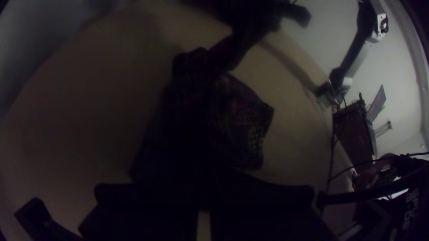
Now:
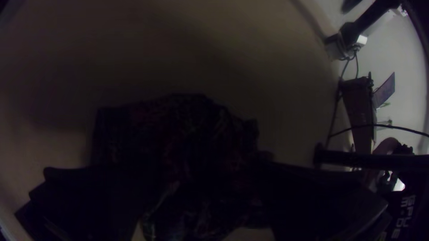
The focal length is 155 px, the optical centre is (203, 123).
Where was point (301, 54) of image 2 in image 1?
[299, 122]
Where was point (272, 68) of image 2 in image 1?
[278, 150]
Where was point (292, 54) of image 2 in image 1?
[292, 128]
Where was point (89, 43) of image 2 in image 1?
[134, 159]
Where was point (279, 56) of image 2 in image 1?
[282, 137]
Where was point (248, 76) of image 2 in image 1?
[261, 165]
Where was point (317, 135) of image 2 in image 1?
[318, 184]
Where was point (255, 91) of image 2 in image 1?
[267, 175]
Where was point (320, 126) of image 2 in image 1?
[320, 176]
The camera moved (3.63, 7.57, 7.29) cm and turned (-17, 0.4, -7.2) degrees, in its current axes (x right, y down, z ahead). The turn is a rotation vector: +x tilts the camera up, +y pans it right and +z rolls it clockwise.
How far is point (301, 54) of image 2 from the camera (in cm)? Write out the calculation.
Same point in image 1: (299, 122)
Lens distortion: too large to triangulate
Estimated depth ≈ 25.4 cm
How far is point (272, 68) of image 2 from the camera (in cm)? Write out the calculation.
Same point in image 1: (278, 150)
Lens distortion: too large to triangulate
Estimated depth ≈ 21.7 cm
